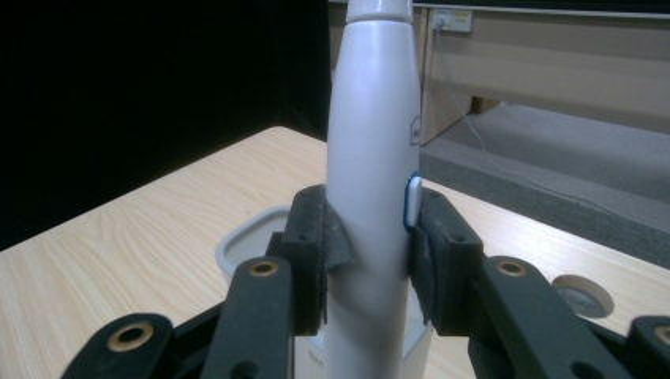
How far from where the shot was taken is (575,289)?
33.6 cm

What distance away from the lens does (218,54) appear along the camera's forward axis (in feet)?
3.329

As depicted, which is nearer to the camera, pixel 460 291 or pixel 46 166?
pixel 460 291

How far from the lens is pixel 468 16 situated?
51.06 inches

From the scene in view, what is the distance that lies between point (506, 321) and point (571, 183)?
1645 mm

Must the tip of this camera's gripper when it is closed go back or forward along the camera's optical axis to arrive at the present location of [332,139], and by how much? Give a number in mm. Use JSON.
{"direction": "back", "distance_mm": 21}

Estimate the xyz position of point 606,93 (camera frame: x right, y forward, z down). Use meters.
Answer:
(0.925, 1.161, -0.325)

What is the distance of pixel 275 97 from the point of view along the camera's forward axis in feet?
4.038

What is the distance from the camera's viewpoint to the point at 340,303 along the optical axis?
0.320 feet

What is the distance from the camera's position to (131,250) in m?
0.407

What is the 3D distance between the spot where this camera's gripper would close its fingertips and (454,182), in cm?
157.5

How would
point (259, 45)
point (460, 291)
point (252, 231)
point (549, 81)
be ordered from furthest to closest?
point (549, 81) > point (259, 45) > point (252, 231) > point (460, 291)

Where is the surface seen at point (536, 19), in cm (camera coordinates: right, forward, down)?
(69.6, 117.3, -58.5)

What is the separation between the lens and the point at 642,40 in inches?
41.09

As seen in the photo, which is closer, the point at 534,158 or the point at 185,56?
the point at 185,56

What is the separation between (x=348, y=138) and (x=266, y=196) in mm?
401

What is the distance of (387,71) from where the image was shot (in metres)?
0.082

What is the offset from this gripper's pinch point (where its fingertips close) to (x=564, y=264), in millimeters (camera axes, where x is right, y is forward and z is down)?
(224, 232, 70)

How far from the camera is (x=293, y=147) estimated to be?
58.6 centimetres

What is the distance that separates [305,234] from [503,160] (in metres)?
1.699

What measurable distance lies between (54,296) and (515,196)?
1507 mm

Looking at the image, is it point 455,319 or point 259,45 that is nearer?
point 455,319

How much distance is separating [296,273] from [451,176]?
161.5 centimetres

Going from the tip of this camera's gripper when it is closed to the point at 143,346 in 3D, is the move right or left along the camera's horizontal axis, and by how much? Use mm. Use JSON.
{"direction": "left", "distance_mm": 39}

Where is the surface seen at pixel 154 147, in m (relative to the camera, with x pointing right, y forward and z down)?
(-0.502, 0.952, -0.116)

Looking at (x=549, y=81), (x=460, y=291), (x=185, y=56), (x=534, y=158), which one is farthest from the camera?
(x=534, y=158)

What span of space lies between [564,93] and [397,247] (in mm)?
1446
